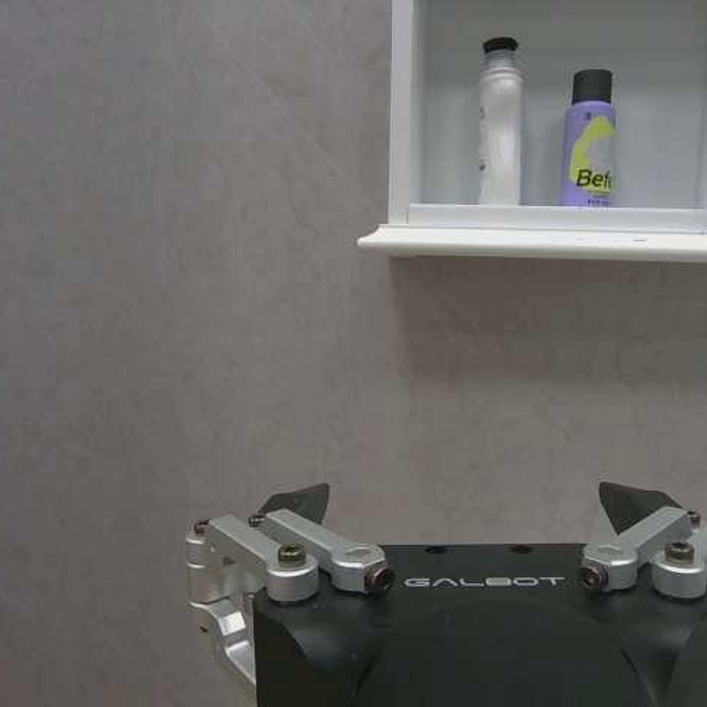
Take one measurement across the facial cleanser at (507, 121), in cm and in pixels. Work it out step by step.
Actual size ≈ 3.6 cm
Edges: (481, 121), (522, 121)
Size in pixels = 522 − 481 = 41 px
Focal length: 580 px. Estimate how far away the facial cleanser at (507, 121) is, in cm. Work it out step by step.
Distance = focal length × actual size / size in pixels = 580 × 3.6 / 41 = 50.9 cm
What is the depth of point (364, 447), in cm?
62.8
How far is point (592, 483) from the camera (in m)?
0.602
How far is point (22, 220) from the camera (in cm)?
64.4
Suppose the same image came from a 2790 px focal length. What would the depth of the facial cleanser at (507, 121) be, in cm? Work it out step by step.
Distance = focal length × actual size / size in pixels = 2790 × 3.6 / 41 = 245.0 cm
